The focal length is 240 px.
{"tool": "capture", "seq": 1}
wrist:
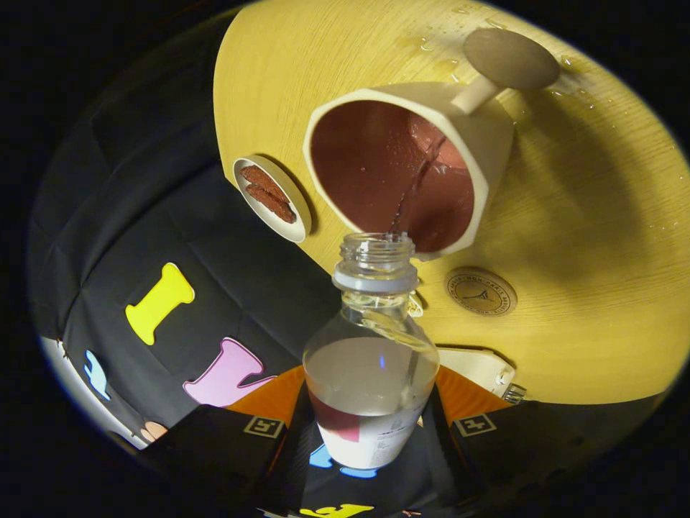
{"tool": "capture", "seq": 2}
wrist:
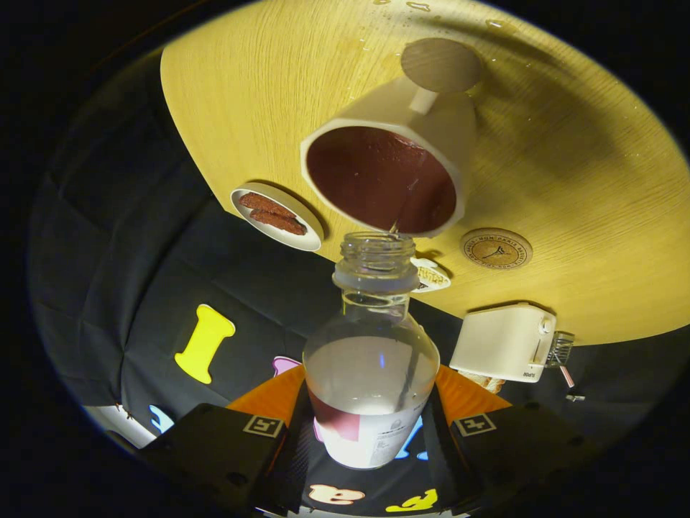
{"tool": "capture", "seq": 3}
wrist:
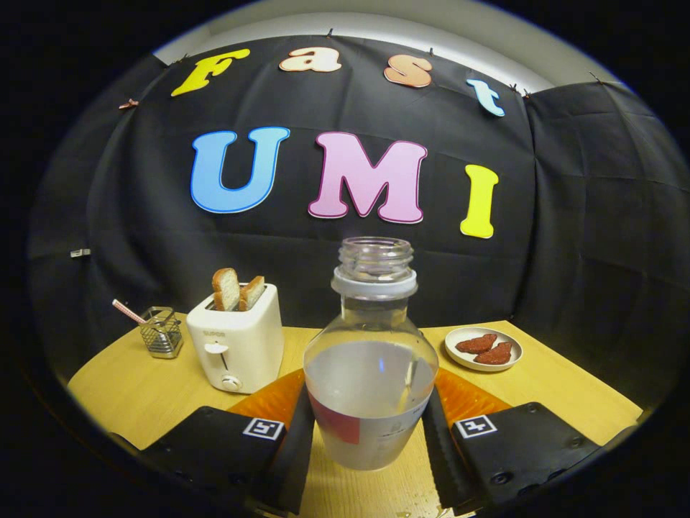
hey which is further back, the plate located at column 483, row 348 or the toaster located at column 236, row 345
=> The plate
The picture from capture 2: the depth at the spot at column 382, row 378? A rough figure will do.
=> Approximately 8 cm
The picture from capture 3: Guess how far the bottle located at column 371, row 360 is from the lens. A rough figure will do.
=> Approximately 8 cm
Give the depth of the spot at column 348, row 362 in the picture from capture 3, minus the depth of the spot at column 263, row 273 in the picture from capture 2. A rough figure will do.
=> -61 cm
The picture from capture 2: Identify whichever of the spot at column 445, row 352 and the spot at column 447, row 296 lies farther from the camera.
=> The spot at column 445, row 352
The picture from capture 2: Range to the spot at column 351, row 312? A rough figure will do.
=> Approximately 9 cm
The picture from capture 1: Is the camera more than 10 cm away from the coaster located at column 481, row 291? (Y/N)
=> Y
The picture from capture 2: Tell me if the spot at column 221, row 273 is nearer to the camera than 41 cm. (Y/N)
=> N
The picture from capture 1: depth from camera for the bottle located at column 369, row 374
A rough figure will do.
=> Approximately 8 cm
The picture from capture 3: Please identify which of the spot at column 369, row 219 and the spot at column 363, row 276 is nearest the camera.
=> The spot at column 363, row 276
